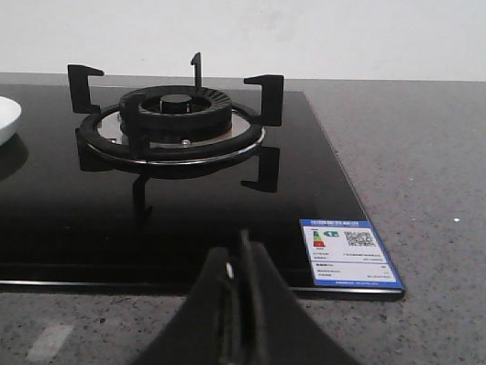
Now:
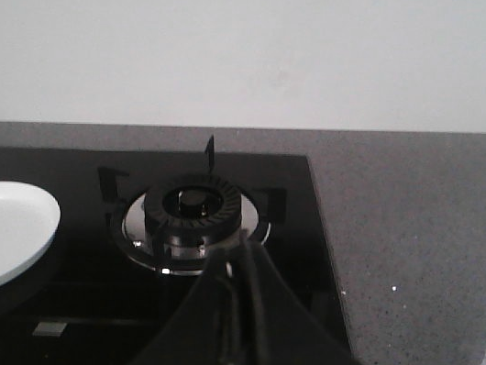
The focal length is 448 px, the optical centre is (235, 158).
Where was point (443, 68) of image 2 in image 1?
[445, 10]
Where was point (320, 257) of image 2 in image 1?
[322, 153]
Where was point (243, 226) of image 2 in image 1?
[233, 132]
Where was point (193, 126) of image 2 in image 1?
[181, 76]
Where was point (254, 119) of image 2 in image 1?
[246, 68]
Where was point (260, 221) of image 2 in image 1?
[253, 124]
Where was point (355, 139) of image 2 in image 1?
[355, 84]
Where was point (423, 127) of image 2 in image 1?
[426, 76]
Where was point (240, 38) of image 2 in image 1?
out of view
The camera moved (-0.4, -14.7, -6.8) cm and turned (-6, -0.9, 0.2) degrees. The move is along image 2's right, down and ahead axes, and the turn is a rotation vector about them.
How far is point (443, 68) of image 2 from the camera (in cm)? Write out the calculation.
In image 1: (445, 10)
Lens distortion: small
Corrected for the turn = (445, 10) rotated by (6, 0.9, -0.2) degrees = (462, -46)
Disparity in y = -46 − 68 = -114 px
Pixels from centre = -46 − 158 = -204 px
Depth = (focal length × move down − pixels from centre × move ahead) ÷ disparity = (448 × (-14.7) − (-204) × (-6.8)) ÷ (-114) = (-6585.6 − 1387.2) ÷ (-114) = -7972.8 ÷ (-114) = 69.9 cm
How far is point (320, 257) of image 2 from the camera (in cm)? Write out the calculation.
In image 1: (322, 153)
Lens distortion: small
Corrected for the turn = (322, 153) rotated by (6, 0.9, -0.2) degrees = (330, 105)
Disparity in y = 105 − 257 = -152 px
Pixels from centre = 105 − 158 = -53 px
Depth = (focal length × move down − pixels from centre × move ahead) ÷ disparity = (448 × (-14.7) − (-53) × (-6.8)) ÷ (-152) = (-6585.6 − 360.4) ÷ (-152) = -6946 ÷ (-152) = 45.7 cm
